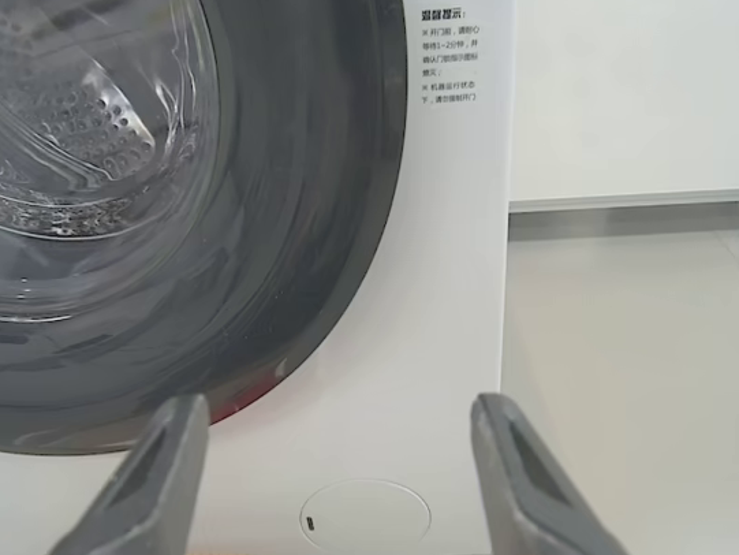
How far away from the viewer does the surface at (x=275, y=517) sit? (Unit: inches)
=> The depth is 21.1 inches.
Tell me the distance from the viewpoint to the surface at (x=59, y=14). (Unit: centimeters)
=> 41.0 centimeters from the camera.
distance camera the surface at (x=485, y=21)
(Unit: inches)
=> The camera is 14.8 inches from the surface at (x=485, y=21).
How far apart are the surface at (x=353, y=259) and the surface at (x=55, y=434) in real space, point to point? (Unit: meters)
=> I get 0.240 meters.
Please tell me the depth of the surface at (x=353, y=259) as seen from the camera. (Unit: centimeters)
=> That's 40.8 centimeters.
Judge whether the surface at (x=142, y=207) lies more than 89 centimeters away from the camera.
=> no
